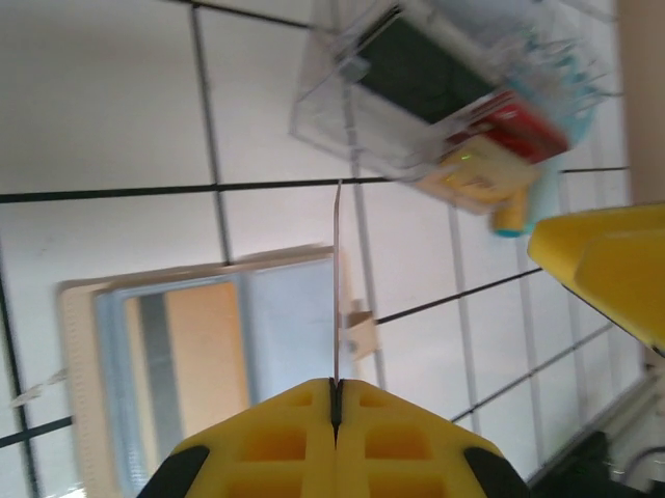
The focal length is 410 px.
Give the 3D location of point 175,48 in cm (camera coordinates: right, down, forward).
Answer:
(-8.1, -10.6, 21.2)

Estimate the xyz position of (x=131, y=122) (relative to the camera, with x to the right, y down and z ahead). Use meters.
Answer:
(-0.097, -0.063, 0.199)

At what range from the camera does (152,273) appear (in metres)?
0.204

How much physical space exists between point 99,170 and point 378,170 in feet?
0.580

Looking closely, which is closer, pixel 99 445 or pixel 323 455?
pixel 323 455

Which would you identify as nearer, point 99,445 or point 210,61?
point 99,445

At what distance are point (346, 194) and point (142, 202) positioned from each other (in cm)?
12.8

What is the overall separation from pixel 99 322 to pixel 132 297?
0.057 feet

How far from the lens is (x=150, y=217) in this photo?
0.668 feet

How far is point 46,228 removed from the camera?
7.02 inches

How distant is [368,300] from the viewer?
0.286 m

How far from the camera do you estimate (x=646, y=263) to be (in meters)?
0.096

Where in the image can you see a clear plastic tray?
(416, 73)

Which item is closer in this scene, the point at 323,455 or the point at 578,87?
the point at 323,455

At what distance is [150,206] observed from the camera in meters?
0.204

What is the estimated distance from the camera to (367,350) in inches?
10.37

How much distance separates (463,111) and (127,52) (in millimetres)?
201

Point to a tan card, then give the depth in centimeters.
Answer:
(203, 348), 20.7 centimeters

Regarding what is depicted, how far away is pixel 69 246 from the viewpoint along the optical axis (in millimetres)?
183
